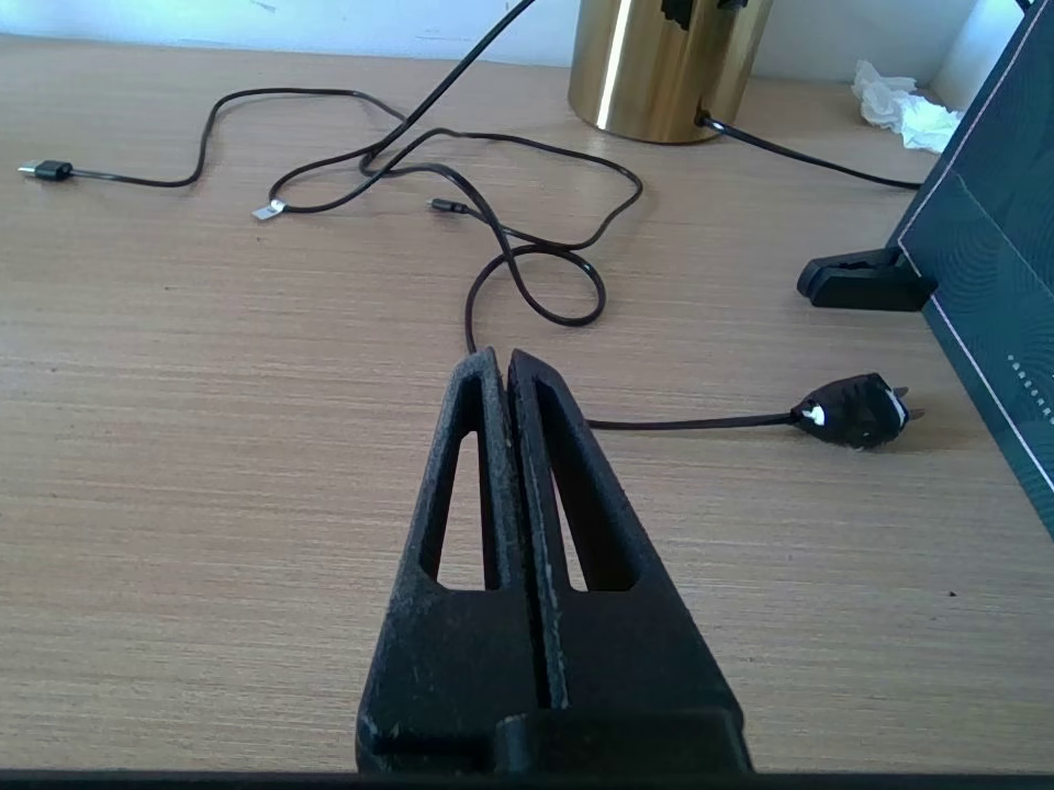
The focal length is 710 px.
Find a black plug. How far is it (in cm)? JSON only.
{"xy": [853, 413], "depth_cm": 32.5}
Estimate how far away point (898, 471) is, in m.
0.32
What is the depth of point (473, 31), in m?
0.55
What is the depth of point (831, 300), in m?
0.39
